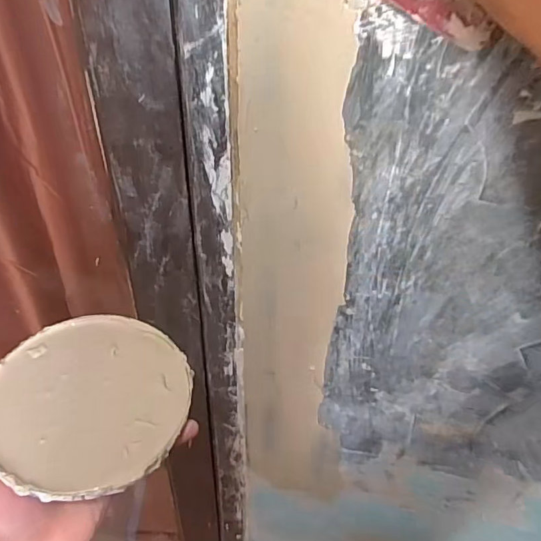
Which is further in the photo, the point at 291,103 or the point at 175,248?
the point at 175,248

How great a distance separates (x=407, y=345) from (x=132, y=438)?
0.867ft

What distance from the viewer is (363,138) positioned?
35.4cm

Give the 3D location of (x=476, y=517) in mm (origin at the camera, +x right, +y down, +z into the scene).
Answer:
(232, 289, 597)

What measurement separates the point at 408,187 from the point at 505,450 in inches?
12.31

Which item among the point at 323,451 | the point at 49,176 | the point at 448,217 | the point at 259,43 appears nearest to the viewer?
the point at 259,43

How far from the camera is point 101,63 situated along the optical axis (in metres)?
0.351

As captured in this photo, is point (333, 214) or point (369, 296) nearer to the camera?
point (333, 214)

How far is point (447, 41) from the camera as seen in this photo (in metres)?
0.313

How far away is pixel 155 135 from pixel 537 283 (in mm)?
316

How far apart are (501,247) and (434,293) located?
6.0cm

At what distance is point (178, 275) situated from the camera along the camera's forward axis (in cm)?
46.3

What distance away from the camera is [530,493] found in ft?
1.816

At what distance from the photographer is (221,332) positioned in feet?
1.600

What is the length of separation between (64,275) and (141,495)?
996 mm

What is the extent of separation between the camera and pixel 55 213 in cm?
77.1

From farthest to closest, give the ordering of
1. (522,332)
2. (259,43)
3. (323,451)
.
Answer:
1. (323,451)
2. (522,332)
3. (259,43)

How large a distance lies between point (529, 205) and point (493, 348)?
5.34 inches

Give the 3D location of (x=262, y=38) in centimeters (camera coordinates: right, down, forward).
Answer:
(-0.8, -14.9, 32.2)

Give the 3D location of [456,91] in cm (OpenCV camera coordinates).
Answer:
(11.1, -11.1, 33.0)

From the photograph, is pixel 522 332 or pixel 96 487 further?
pixel 522 332

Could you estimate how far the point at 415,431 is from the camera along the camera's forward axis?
0.528m

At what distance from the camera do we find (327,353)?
0.481 metres
